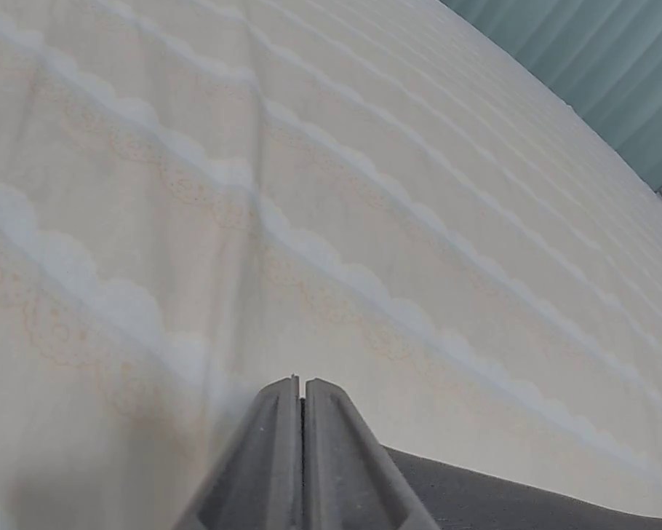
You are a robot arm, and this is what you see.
deeper object, the surface at <548, 334> vs the surface at <457, 310>:
The surface at <548, 334>
the surface at <649, 255> depth estimate:
513 millimetres
distance between the surface at <457, 310> and the surface at <649, 255>:
547 millimetres
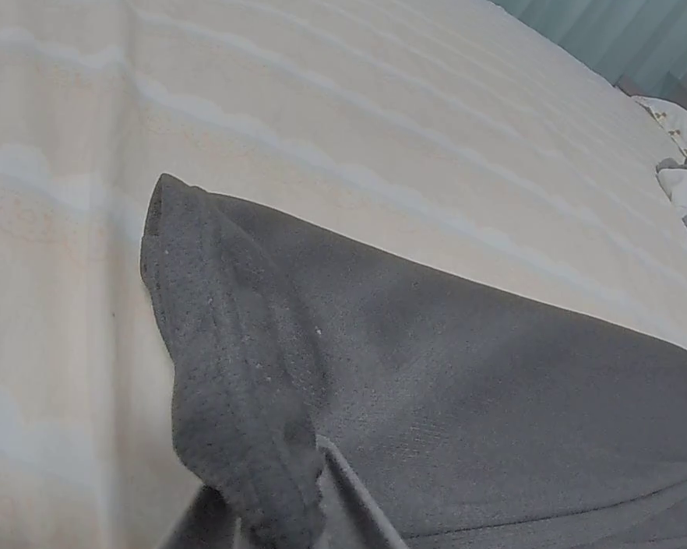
deeper object, the surface at <365, 286> vs the surface at <596, 311>:
The surface at <596, 311>
the surface at <67, 273> depth estimate:
103 millimetres
distance between the surface at <146, 532> and the surface at <118, 260>:
78 millimetres
